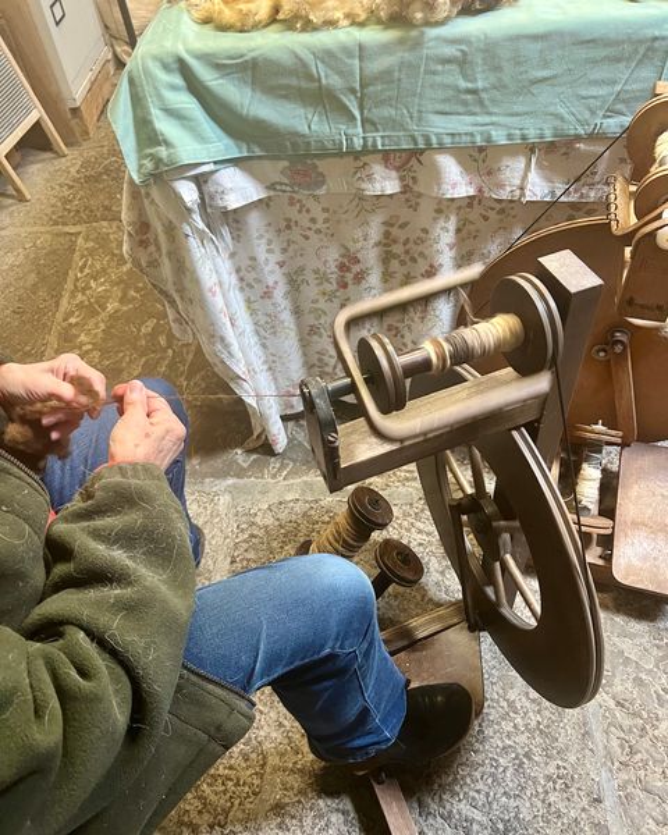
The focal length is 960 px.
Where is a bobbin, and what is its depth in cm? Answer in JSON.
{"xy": [464, 344], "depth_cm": 79.7}
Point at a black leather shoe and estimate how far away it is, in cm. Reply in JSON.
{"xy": [426, 728], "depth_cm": 115.4}
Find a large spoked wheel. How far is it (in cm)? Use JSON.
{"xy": [503, 550], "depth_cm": 103.0}
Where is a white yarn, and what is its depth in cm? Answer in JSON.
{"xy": [590, 482], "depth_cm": 136.0}
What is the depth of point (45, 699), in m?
0.753
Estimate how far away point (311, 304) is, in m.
1.457
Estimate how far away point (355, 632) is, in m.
0.974
